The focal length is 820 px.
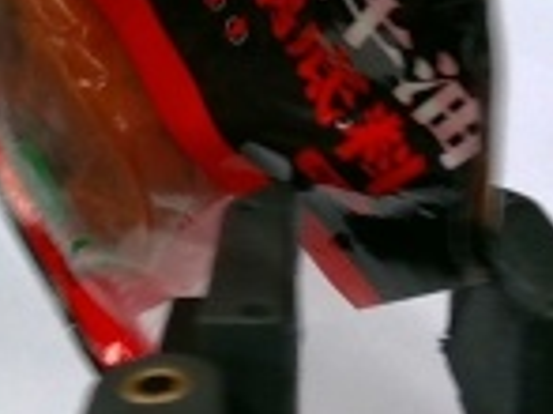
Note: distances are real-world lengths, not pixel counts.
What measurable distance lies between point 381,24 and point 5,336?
0.862 ft

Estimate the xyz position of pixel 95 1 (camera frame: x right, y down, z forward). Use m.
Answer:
(-0.030, -0.034, 0.136)

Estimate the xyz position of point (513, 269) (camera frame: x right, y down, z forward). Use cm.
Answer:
(2.5, 0.6, 8.5)

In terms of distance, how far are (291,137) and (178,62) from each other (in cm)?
3.6

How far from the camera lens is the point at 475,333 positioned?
0.093m

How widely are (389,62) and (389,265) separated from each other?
29 millimetres

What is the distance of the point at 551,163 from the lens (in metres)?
0.361

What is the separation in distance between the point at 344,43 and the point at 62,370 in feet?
0.772

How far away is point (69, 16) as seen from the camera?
0.140m

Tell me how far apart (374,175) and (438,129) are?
1.0 centimetres

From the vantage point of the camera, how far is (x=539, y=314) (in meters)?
0.077

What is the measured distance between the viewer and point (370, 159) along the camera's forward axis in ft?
0.315

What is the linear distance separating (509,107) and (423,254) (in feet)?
1.060

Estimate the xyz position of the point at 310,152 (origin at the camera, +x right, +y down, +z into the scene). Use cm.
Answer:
(0.4, -0.7, 10.2)

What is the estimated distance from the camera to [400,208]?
0.321ft

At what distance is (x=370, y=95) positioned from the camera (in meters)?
0.093

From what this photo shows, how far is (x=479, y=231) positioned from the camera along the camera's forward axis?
0.304 feet

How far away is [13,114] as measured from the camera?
0.156 m
